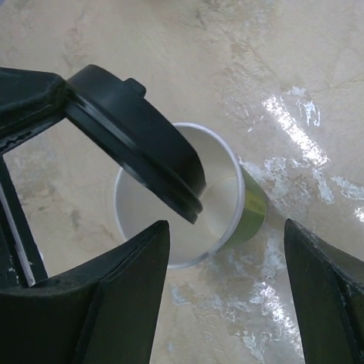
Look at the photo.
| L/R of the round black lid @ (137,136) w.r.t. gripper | left |
